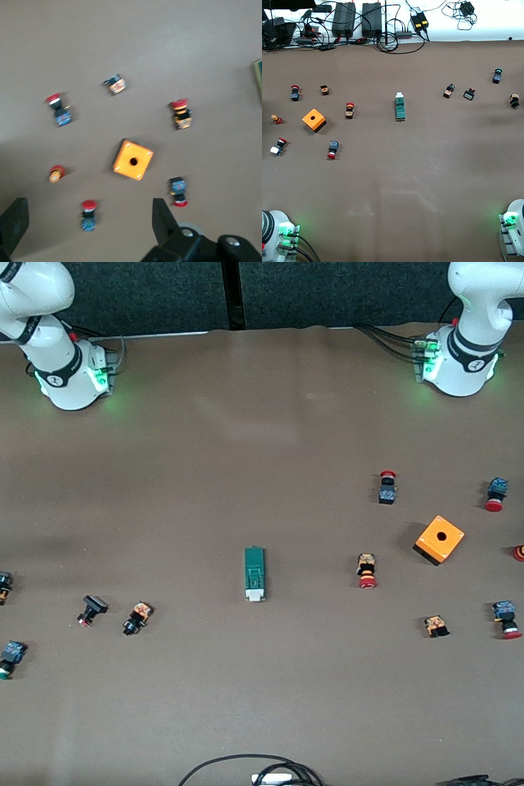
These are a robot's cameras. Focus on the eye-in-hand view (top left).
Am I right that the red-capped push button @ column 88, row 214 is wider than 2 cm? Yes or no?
Yes.

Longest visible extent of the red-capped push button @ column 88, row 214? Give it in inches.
3.3 in.

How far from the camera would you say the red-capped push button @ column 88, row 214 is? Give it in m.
0.578 m.

